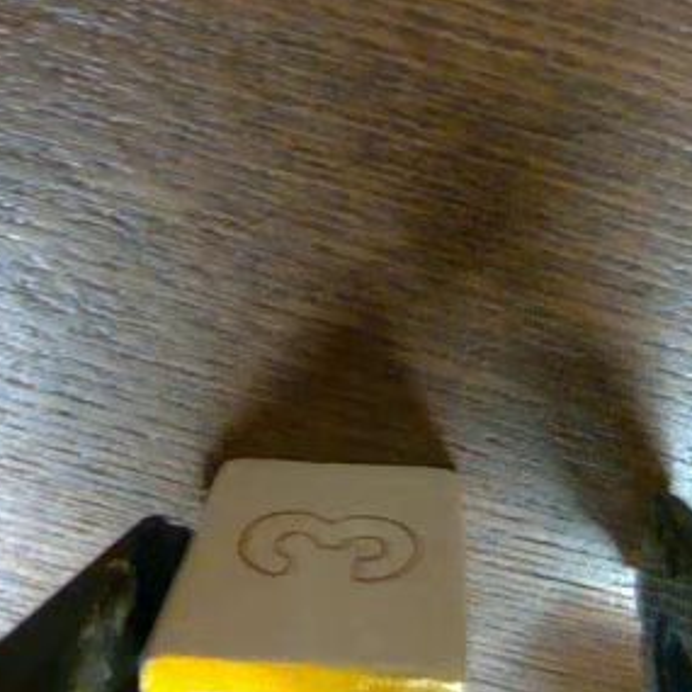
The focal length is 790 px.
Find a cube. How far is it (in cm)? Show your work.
Location: (309, 620)
Opposite edges: (173, 586), (462, 586)
Apparent size = 462 - 173 = 289 px
Actual size ≈ 2.9 cm
Distance from the camera = focal length · actual size / apparent size = 790 · 2.9 / 289 = 7.9 cm
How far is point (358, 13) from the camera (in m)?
0.076
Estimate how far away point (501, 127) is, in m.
0.080
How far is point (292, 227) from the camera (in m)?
0.085
